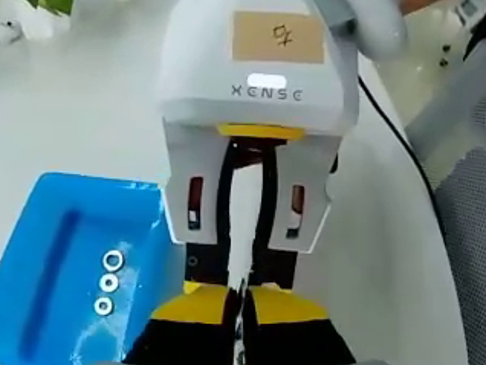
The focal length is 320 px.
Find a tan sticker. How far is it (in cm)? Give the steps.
Position in the image: (266, 37)
Opposite edges: (234, 35), (323, 39)
Apparent span = √((323 − 234)² + (39 − 35)²) = 89 px
Physical span ≈ 2.5 cm
Depth = focal length × physical span / apparent span = 320 × 2.5 / 89 = 9.0 cm
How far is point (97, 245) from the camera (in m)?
0.25
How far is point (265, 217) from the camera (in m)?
0.16
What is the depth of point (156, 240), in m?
0.23
